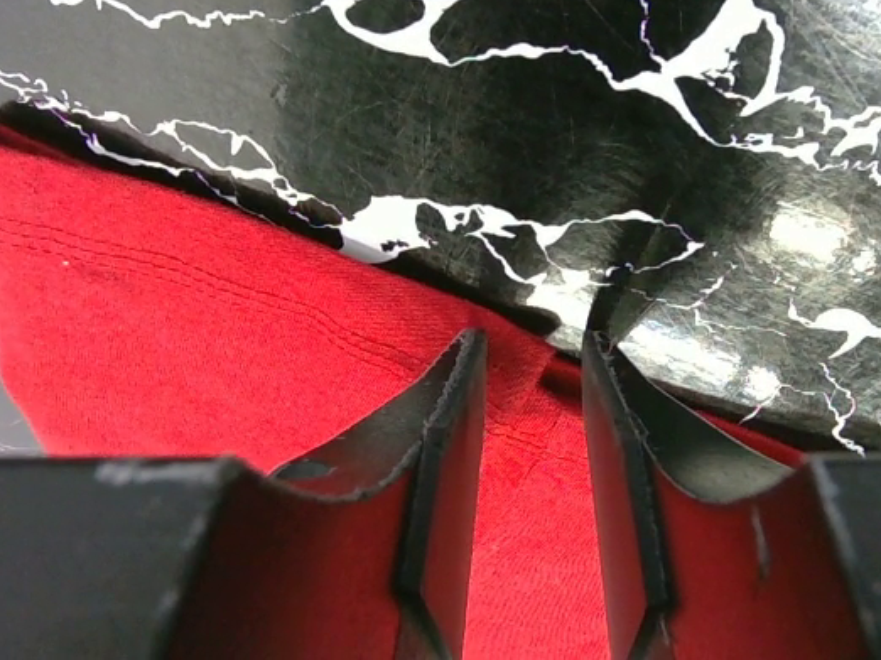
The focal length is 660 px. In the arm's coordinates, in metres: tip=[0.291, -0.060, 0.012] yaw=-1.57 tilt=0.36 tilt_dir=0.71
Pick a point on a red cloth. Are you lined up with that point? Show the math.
Red cloth: at (171, 323)
Where the gripper would land: (534, 343)
Error right in the picture ≈ -0.089 m
Error up in the picture ≈ -0.003 m
Picture right, in the arm's axes = (cos(yaw), sin(yaw)) = (cos(-1.57), sin(-1.57)) = (0.001, -1.000)
Picture up, in the arm's axes = (-sin(yaw), cos(yaw)) = (1.000, 0.001)
Move = error right × picture right + error up × picture up = -0.089 × (0.001, -1.000) + (-0.003) × (1.000, 0.001) = (-0.003, 0.089) m
Target = tip + move = (0.291, -0.060) + (-0.003, 0.089) = (0.288, 0.029) m
Distance to move = √((-0.003)² + 0.089²) = 0.089 m
Lined up (within 0.02 m)? 0.089 ≥ 0.02, so no
